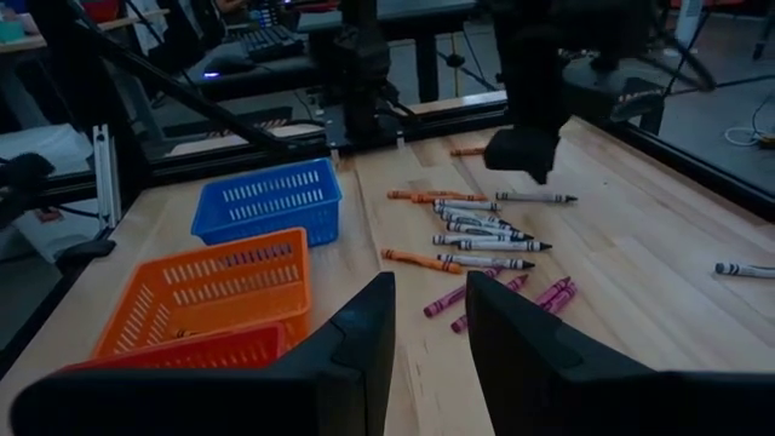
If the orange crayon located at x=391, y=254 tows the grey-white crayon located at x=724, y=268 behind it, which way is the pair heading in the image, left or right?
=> left
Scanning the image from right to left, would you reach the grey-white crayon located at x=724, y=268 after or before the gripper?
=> before
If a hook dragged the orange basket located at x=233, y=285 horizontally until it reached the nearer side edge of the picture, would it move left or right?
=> left
